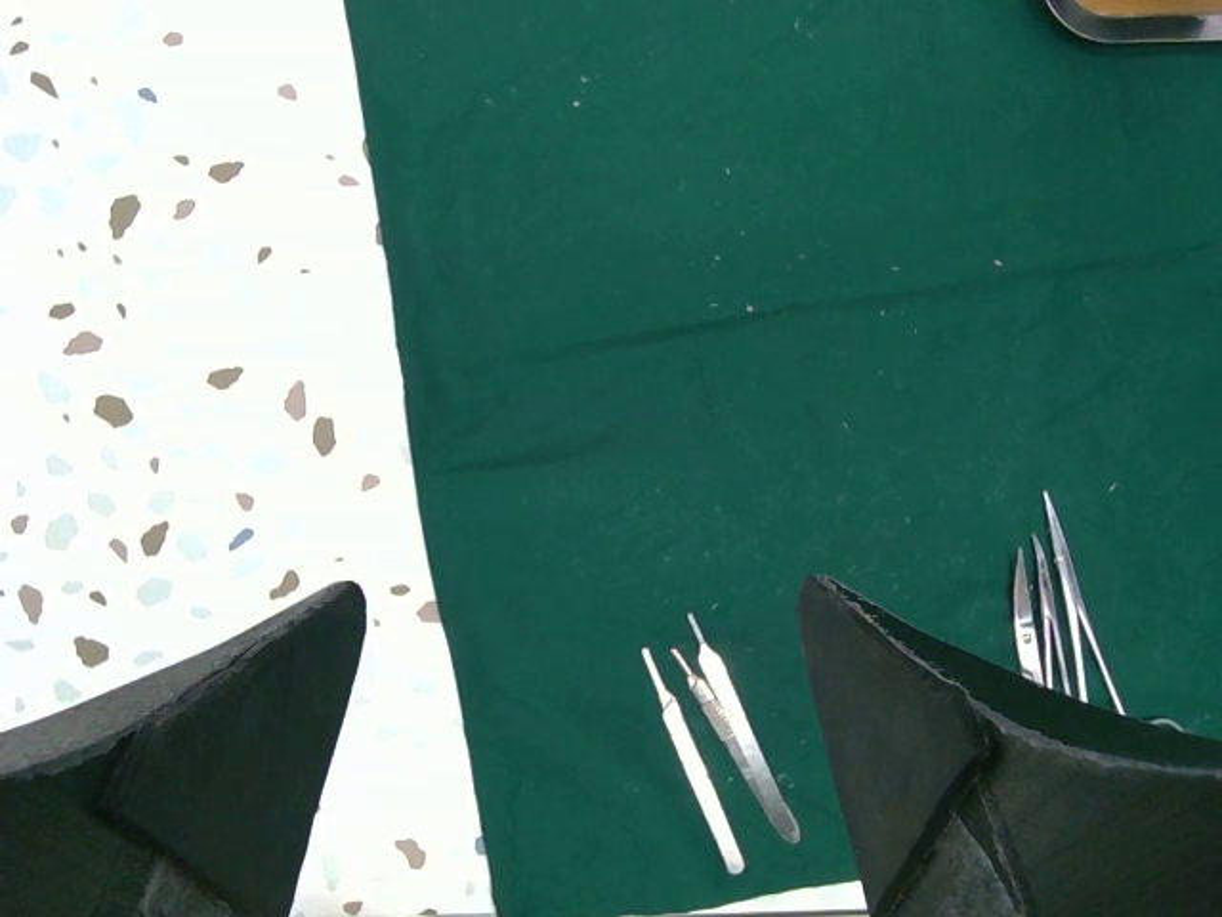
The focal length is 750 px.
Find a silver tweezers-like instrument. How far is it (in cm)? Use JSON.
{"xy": [715, 692], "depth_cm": 38.2}
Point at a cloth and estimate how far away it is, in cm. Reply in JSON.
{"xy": [774, 287], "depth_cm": 37.9}
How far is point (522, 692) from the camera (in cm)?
38.4
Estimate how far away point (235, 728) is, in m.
0.097
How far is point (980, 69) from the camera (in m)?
0.376
